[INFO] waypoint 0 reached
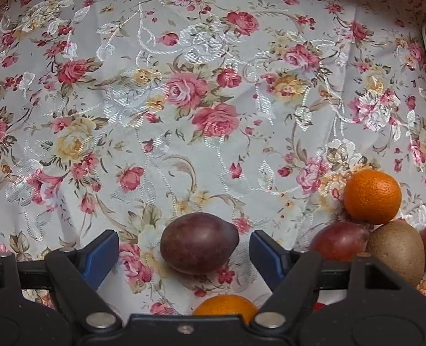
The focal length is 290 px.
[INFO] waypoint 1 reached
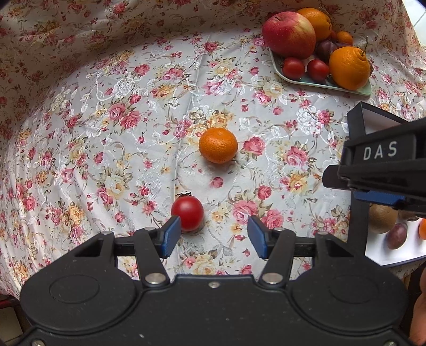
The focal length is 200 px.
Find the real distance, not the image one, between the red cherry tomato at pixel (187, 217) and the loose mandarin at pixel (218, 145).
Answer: Looks like 7.6 centimeters.
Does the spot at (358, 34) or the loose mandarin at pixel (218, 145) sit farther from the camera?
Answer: The spot at (358, 34) lies farther out.
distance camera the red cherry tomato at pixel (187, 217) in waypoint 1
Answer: It's about 18.7 centimeters away.
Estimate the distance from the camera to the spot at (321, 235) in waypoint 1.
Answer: I'd estimate 8.8 centimeters.
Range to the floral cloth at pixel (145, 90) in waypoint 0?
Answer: About 18.1 centimeters from the camera.
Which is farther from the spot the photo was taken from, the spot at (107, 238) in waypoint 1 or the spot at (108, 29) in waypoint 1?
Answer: The spot at (108, 29) in waypoint 1 is farther.
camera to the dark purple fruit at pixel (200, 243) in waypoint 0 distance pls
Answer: Close to 14.1 centimeters.
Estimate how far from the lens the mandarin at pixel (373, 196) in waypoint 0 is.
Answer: Close to 15.1 centimeters.
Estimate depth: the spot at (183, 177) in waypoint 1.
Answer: It's about 22.0 centimeters away.
